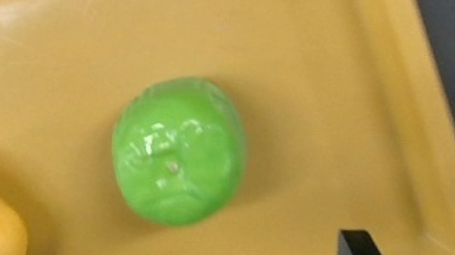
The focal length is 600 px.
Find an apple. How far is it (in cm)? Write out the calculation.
Location: (179, 150)
Endpoints: (113, 169), (244, 136)
Size in pixels = sqrt((244 - 113)^2 + (169 - 136)^2) = 135 px
Physical size ≈ 6.6 cm
Depth = focal length * physical size / size in pixels = 600 * 6.6 / 135 = 29.3 cm
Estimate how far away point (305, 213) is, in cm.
34.8
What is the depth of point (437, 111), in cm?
31.8
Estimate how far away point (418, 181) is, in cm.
34.0
